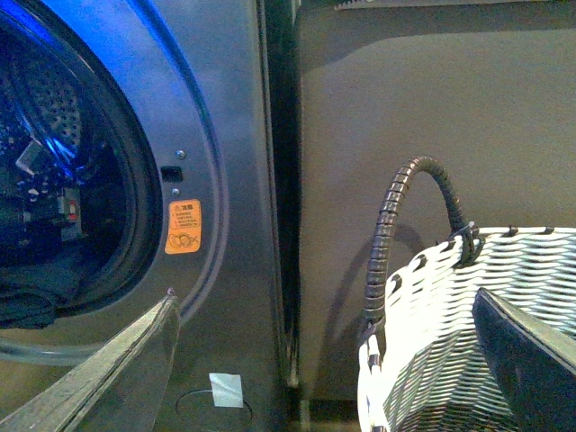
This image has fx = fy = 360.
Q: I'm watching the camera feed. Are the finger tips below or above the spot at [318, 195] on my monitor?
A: below
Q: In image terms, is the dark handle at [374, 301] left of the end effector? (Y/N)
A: N
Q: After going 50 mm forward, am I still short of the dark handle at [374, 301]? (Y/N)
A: Y
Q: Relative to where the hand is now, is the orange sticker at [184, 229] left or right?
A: left
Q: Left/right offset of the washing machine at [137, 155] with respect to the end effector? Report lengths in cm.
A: left: 14.3
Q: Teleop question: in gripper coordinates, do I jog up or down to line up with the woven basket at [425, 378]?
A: down
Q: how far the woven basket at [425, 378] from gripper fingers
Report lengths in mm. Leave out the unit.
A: 349
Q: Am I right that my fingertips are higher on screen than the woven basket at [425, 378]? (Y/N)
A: Y
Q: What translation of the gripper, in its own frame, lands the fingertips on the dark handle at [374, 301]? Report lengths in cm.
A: right: 4.2, then down: 7.5, then forward: 8.0
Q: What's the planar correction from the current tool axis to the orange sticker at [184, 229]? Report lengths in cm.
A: left: 10.9, then down: 11.2
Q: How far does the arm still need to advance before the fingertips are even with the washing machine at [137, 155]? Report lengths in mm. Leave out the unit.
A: 227
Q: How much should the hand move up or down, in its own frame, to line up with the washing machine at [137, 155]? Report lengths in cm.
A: down: 3.9
